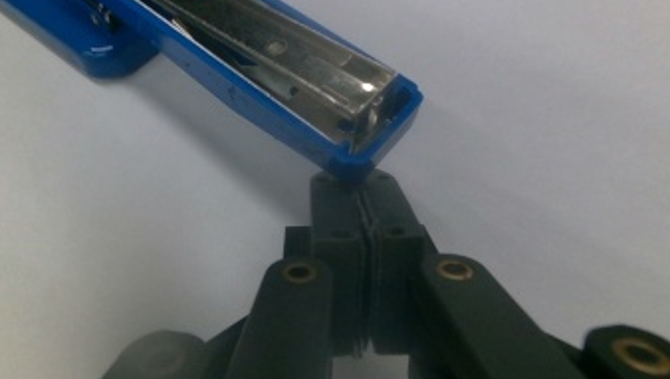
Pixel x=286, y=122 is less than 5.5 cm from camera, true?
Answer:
No.
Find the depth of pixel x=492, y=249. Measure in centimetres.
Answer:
11.6 cm.
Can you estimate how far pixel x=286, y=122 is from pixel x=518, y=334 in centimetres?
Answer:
5.7 cm.
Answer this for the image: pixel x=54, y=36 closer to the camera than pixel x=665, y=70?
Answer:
Yes.
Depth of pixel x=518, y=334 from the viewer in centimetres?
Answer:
5.7 cm.
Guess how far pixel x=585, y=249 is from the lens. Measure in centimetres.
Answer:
11.8 cm.
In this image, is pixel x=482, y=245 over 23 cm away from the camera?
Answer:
No.
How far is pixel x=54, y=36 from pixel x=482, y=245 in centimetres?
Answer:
13.7 cm.
